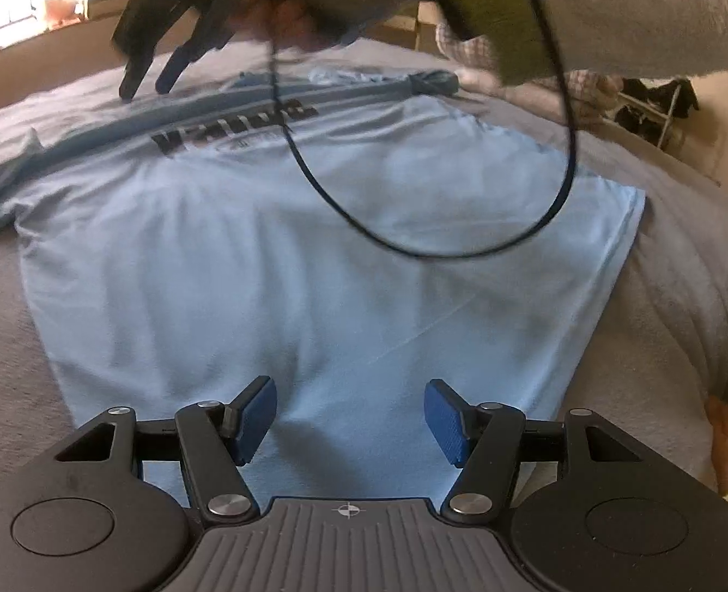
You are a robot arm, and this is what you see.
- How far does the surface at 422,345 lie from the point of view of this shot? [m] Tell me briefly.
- From the lens, the surface at 422,345 is about 0.201 meters away.
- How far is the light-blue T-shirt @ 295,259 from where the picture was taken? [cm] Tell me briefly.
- In camera coordinates, the light-blue T-shirt @ 295,259 has a depth of 23.5 centimeters.
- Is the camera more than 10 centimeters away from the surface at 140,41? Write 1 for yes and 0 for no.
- 1
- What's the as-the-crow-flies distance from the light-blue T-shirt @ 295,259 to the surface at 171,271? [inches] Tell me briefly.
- As the crow flies, the light-blue T-shirt @ 295,259 to the surface at 171,271 is 2.8 inches.
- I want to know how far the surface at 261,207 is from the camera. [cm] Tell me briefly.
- The surface at 261,207 lies at roughly 27.0 centimeters from the camera.
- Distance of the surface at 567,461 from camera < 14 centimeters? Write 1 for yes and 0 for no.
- 1
